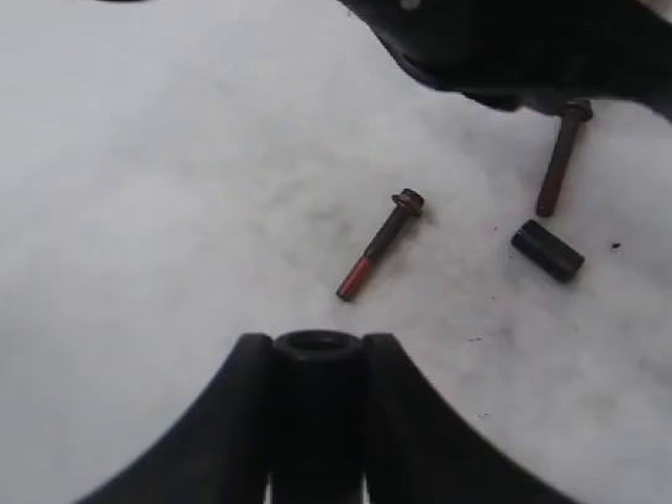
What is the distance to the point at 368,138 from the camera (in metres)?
0.377

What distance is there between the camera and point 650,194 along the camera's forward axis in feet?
1.096

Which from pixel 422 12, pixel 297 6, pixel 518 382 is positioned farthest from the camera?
pixel 297 6

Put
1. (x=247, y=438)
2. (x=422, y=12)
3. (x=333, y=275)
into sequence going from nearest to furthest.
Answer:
1. (x=247, y=438)
2. (x=422, y=12)
3. (x=333, y=275)

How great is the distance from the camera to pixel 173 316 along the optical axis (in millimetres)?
359

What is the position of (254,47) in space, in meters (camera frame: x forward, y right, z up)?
(0.419, -0.058, 0.145)

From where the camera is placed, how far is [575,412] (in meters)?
0.304

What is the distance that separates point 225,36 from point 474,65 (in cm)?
28.0

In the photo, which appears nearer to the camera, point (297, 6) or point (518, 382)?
point (518, 382)

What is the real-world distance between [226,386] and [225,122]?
329mm

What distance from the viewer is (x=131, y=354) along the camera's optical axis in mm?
355

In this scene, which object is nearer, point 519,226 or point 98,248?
point 519,226

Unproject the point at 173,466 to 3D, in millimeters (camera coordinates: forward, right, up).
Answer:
(74, -20, -26)

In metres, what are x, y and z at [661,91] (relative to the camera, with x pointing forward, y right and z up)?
(0.176, 0.094, 0.046)

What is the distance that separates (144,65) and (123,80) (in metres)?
0.019

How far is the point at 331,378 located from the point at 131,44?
0.410 metres

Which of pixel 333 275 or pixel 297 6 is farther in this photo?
pixel 297 6

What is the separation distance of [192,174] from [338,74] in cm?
11.8

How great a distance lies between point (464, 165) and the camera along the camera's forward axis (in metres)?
0.359

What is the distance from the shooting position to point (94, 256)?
1.254ft

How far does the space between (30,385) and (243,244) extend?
14.9cm

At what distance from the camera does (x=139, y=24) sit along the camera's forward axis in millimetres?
447

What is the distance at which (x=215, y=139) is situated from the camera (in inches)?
15.63
